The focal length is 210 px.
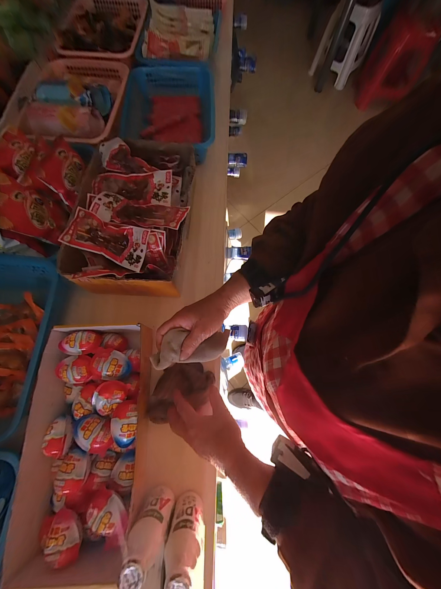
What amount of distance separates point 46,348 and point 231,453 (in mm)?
367

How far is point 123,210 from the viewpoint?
1.527 feet

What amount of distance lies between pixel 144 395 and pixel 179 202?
1.504 feet

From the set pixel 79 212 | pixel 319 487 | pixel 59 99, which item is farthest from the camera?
pixel 59 99

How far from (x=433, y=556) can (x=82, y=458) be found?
43.4 cm

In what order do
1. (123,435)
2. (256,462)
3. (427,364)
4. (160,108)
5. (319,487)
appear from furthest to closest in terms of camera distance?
1. (160,108)
2. (123,435)
3. (256,462)
4. (319,487)
5. (427,364)

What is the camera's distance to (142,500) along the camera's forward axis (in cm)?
36.3

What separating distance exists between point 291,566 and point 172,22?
1308 millimetres

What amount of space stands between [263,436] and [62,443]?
913 mm

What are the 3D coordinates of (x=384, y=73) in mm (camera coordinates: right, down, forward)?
(1186, -1593, 1551)

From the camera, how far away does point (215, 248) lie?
553 millimetres

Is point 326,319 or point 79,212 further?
point 79,212

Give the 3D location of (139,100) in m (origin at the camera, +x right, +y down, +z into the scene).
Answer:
(-0.257, -0.610, 0.676)

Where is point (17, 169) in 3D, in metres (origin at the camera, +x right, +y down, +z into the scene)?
(-0.457, -0.282, 0.484)

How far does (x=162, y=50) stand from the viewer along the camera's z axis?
2.315ft

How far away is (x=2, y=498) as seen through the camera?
1.145 ft

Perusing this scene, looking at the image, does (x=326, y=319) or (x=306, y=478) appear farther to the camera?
(x=306, y=478)

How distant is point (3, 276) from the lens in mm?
490

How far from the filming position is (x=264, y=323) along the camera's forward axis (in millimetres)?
438

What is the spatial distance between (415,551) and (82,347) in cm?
47.3

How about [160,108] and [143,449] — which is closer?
[143,449]

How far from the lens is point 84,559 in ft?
1.06

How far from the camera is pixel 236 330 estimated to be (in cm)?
71.9
